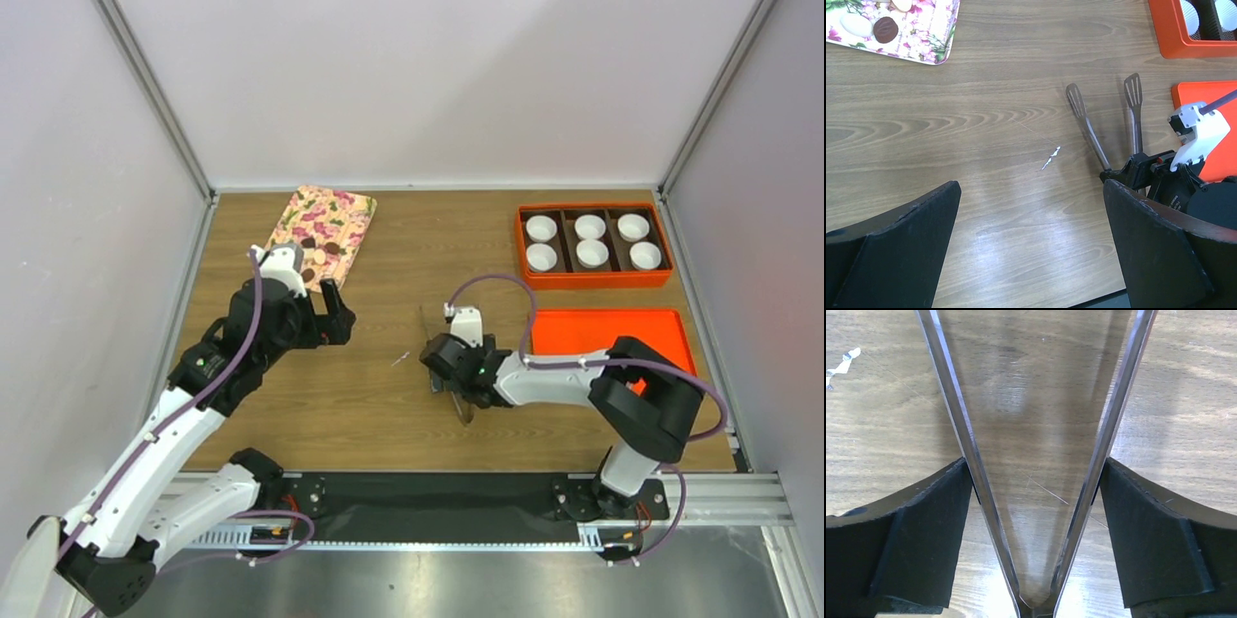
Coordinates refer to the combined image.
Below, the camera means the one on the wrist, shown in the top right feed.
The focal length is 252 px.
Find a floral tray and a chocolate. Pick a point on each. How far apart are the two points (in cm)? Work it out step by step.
Floral tray: pixel (929, 39), depth ≈ 36.0 cm
Chocolate: pixel (885, 29), depth ≈ 34.3 cm
Difference in the image plane ≈ 5.3 cm
Depth difference = 36.0 - 34.3 = 1.7 cm
Distance = sqrt(difference in the image plane^2 + depth difference^2) = sqrt(5.3^2 + 1.7^2) = 5.6 cm
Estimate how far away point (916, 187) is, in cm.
33.2
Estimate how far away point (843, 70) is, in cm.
32.5
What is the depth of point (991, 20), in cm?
39.5
